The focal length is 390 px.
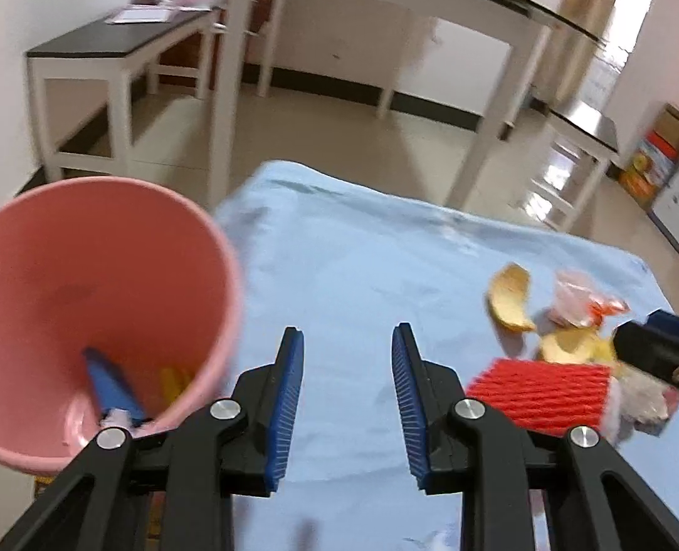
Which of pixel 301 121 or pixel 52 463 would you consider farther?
pixel 301 121

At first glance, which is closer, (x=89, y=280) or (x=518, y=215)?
(x=89, y=280)

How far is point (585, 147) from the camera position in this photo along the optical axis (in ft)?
3.758

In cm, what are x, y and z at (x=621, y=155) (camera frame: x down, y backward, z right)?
(-81.1, -213.3, 203.9)

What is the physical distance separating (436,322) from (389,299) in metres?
0.040

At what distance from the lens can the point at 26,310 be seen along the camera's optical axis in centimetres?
25.3

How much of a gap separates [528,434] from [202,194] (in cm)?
114.7

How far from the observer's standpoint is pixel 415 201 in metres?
0.363

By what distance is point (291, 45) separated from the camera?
1.631m

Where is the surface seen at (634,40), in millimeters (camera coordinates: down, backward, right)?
(-1653, -1791, 2172)

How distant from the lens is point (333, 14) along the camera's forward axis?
60.17 inches

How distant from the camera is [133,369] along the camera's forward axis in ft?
1.191

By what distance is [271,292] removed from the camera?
260 millimetres

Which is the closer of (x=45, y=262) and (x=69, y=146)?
(x=45, y=262)

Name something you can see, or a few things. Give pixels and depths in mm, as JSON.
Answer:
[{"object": "pink bucket", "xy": [79, 314], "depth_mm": 310}]

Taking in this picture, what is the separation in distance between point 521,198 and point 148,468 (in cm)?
172.8

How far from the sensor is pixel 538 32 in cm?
61.1

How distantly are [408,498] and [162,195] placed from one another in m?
0.257
